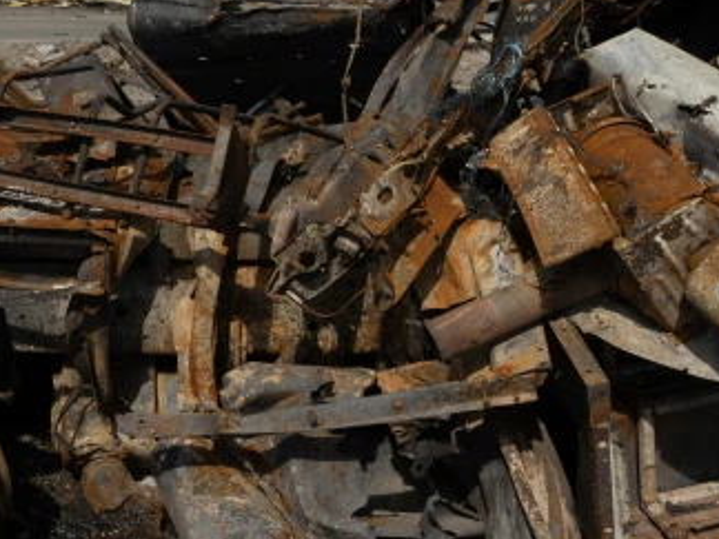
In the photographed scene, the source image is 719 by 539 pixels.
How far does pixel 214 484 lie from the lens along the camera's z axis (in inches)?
139

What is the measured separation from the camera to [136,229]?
12.1ft

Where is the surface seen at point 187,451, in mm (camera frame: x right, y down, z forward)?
(-573, 603, 3604)

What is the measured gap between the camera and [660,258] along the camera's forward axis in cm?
322

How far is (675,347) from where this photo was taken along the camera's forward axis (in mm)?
3362

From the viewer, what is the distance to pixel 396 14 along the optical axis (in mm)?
5404

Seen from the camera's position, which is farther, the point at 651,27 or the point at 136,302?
the point at 651,27

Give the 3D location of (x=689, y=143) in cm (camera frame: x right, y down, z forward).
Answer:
(107, -42, 377)

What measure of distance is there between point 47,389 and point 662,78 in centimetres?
265

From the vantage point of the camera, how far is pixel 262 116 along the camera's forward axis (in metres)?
4.02

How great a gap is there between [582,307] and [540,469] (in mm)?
510

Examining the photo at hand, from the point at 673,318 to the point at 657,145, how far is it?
0.55m

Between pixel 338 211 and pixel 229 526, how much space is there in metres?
1.05

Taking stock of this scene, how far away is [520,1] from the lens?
4.38 meters

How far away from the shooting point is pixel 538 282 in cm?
339

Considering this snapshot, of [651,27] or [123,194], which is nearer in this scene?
[123,194]

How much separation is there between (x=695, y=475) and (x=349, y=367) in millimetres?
1196

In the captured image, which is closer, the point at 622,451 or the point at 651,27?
the point at 622,451

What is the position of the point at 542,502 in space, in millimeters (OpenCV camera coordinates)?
(540, 703, 3472)

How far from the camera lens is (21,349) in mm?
3684

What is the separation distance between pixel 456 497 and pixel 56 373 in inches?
58.1
